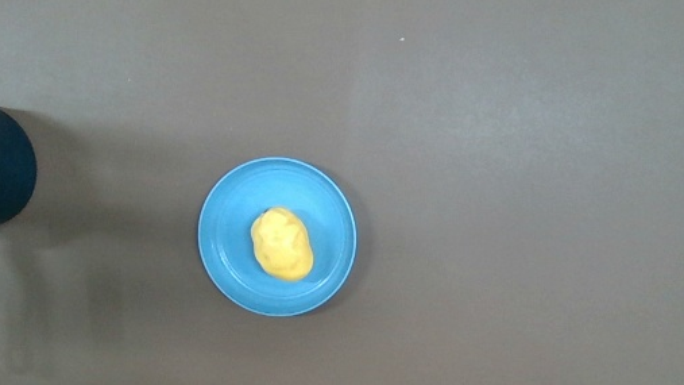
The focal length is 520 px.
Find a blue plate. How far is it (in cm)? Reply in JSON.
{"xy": [261, 184], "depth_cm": 64.9}
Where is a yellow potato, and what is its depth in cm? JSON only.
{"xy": [278, 234], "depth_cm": 61.1}
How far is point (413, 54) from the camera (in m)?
0.63
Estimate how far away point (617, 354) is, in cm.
66.1
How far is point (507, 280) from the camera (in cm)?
65.7
